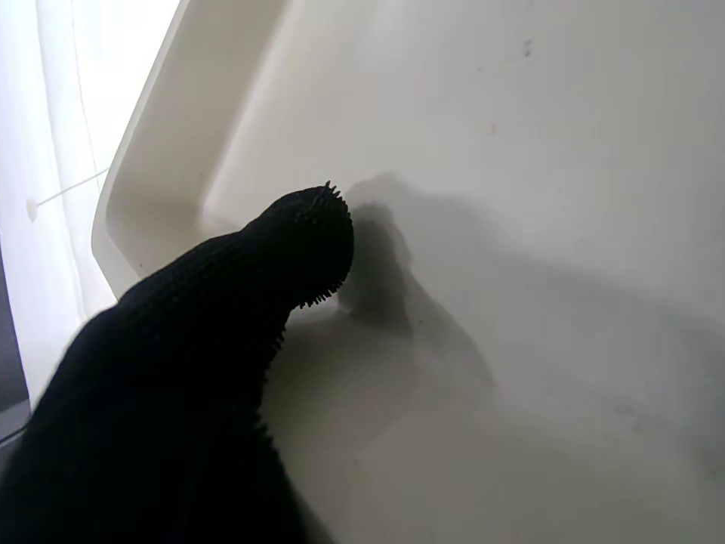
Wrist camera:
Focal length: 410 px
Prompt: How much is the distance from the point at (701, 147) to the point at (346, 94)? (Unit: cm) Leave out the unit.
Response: 9.1

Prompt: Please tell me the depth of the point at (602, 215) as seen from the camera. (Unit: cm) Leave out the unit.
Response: 8.8

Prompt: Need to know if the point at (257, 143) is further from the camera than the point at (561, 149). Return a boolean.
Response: true

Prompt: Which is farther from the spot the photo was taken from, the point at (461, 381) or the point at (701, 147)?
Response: point at (461, 381)

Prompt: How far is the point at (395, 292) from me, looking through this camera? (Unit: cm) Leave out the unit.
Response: 11.3

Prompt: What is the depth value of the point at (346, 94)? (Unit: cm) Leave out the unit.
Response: 13.2

